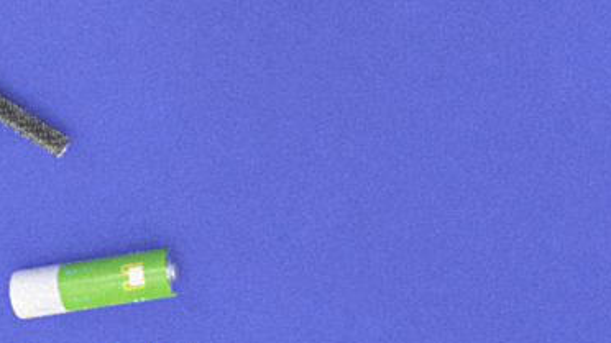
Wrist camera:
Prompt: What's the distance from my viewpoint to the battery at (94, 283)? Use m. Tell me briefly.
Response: Roughly 0.418 meters from the viewpoint.

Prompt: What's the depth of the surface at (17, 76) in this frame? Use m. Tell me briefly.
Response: 0.374 meters or so.

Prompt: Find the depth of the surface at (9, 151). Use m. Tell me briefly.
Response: Around 0.396 meters.

